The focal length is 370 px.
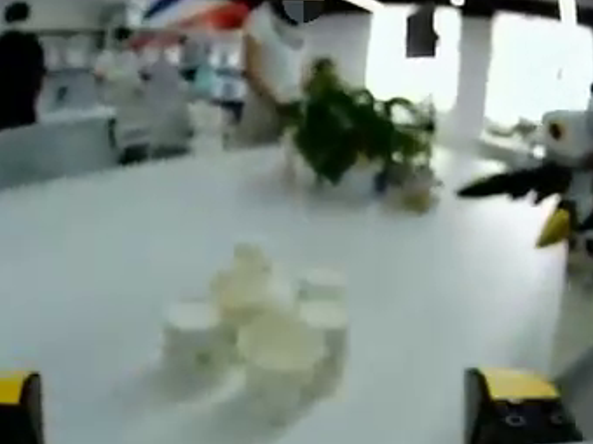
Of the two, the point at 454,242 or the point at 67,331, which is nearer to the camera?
the point at 67,331

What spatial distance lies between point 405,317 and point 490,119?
4769 mm

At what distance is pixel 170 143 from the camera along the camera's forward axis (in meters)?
2.47

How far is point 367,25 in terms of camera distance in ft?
16.47

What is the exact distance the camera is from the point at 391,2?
15.372 feet

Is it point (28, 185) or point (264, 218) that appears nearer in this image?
point (264, 218)

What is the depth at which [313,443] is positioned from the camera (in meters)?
0.30

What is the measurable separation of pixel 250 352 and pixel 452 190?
1.06 m

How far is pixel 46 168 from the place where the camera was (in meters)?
0.94

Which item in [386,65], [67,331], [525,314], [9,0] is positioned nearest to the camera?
[67,331]

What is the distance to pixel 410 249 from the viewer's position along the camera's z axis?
714 millimetres

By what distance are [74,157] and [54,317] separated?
0.78m

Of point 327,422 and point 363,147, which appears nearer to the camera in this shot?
point 327,422

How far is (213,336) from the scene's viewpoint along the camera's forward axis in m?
0.33

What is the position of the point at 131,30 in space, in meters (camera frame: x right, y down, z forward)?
(-2.161, -2.632, 4.200)

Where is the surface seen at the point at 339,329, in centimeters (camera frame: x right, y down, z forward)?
(4.2, 10.2, 34.0)

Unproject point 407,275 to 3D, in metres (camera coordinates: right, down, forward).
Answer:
(0.191, 0.091, 0.614)

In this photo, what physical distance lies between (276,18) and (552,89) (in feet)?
13.29

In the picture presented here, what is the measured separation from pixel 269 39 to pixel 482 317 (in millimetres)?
1535

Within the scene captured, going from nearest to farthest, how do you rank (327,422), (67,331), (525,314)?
1. (327,422)
2. (67,331)
3. (525,314)

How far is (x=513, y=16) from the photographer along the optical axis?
374.8 cm

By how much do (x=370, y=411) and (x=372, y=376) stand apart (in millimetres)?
53

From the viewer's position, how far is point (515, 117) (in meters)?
4.09
